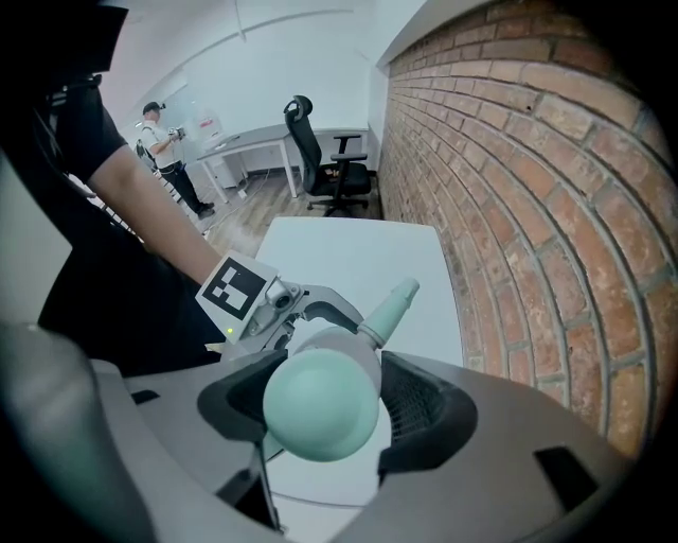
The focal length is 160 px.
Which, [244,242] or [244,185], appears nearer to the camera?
[244,242]

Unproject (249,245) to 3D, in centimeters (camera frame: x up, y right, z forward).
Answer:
(32.3, -91.1, 157.1)

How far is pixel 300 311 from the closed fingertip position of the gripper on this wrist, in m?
0.094

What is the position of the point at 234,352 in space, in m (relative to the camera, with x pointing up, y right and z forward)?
(-0.189, -0.247, 0.334)

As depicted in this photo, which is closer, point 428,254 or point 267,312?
point 267,312

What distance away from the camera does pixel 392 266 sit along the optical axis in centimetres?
43.9

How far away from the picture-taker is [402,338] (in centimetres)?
34.2

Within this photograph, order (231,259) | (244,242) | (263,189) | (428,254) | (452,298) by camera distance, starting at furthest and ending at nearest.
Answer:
(263,189), (244,242), (428,254), (452,298), (231,259)

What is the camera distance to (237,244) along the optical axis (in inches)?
62.93

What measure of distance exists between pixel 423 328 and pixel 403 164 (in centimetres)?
101.2

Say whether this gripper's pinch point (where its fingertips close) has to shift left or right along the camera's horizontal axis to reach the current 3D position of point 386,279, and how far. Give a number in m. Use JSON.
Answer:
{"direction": "right", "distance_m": 0.145}

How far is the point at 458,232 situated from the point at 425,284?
17.8 centimetres

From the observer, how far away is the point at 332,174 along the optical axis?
1301 millimetres

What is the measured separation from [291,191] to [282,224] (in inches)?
63.65

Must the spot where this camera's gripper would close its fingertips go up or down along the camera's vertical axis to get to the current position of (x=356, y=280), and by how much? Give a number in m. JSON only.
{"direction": "up", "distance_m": 0.040}

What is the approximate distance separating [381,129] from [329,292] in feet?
7.478

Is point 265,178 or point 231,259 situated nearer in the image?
point 231,259

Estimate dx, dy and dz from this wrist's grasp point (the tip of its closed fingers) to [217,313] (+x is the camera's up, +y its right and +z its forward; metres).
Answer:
(0.014, -0.114, 0.035)

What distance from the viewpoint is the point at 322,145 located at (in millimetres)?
1803

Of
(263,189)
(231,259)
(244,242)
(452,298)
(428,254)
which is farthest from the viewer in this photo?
(263,189)

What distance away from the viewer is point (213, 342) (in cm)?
32.1

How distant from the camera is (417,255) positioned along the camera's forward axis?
0.453 metres

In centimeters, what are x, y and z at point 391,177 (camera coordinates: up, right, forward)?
(82.9, 47.6, 118.6)

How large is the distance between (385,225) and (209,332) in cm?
59.9

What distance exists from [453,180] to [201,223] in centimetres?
281.7

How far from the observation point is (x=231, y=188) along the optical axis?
2.296 m

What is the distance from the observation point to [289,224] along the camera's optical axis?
0.552 m
